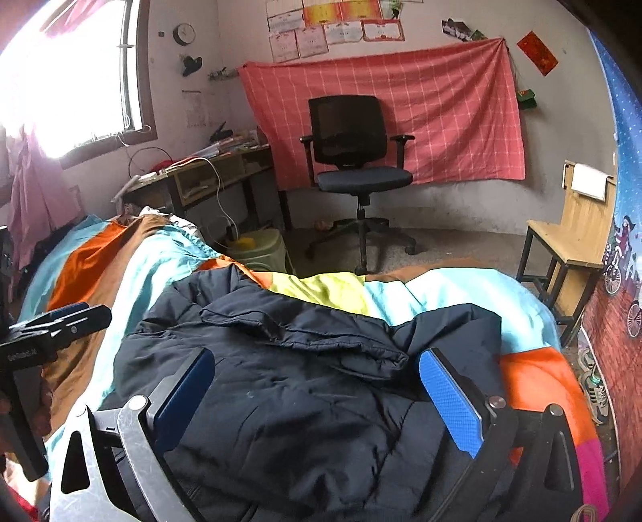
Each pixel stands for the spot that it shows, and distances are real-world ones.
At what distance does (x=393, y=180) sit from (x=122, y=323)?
1.18 m

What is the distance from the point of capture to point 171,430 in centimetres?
6.3

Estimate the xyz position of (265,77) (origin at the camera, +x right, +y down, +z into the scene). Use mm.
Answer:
(-364, -1413, 1271)

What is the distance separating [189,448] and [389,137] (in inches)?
67.25

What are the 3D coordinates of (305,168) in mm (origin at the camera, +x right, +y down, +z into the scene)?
(-89, -780, 1605)

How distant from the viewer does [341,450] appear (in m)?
0.16

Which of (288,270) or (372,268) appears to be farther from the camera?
(372,268)

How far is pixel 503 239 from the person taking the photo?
1.44 m

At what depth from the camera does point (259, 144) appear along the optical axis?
1.45 meters

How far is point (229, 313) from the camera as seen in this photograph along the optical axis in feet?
0.86

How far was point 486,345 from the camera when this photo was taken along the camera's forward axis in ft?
0.72

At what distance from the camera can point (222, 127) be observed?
1.29 metres

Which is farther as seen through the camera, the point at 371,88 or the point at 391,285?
the point at 371,88

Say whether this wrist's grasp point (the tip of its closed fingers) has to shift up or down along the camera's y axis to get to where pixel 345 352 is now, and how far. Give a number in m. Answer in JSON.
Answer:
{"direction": "down", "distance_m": 0.030}

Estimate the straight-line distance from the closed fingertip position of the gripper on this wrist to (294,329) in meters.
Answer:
0.12

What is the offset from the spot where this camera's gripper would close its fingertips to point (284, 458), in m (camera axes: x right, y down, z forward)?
(-0.026, 0.099, 0.021)

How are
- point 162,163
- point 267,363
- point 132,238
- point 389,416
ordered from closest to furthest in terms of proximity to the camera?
point 389,416
point 267,363
point 132,238
point 162,163

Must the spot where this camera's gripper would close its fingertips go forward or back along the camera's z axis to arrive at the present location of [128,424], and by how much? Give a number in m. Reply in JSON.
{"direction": "back", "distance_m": 0.080}

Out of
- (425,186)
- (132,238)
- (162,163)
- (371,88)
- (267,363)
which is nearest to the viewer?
(267,363)

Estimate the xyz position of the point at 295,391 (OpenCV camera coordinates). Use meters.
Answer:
(-0.019, 0.096, 0.196)

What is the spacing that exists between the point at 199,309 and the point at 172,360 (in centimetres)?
13.8

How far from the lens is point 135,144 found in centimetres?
84.5

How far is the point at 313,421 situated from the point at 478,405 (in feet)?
0.47

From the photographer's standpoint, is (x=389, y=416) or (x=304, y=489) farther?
(x=389, y=416)

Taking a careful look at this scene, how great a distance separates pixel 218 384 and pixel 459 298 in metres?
0.35

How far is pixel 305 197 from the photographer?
1822mm

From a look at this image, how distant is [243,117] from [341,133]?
801 mm
